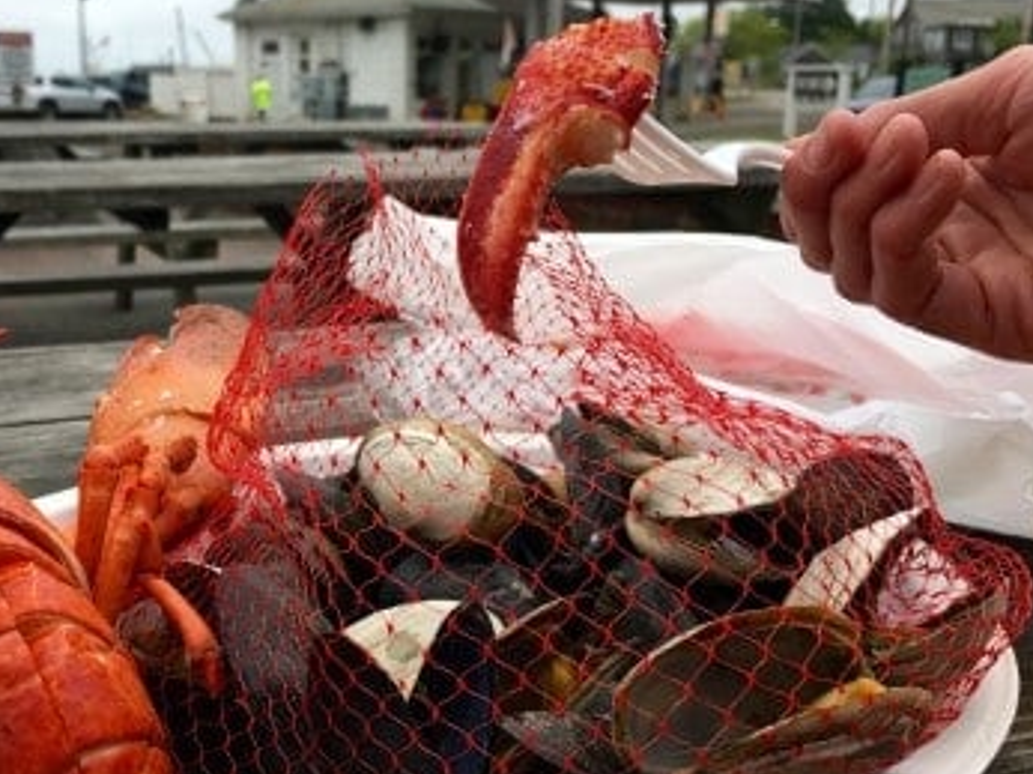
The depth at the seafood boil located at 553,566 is 49.8cm.
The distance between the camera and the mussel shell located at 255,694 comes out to 46.9cm.
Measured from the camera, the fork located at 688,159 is 53.0cm away.
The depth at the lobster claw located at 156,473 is 54.5cm.
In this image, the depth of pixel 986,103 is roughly 63.4cm.
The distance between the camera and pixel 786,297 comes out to 73.4cm.
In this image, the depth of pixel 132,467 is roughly 54.6cm.
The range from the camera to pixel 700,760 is 41.1cm.
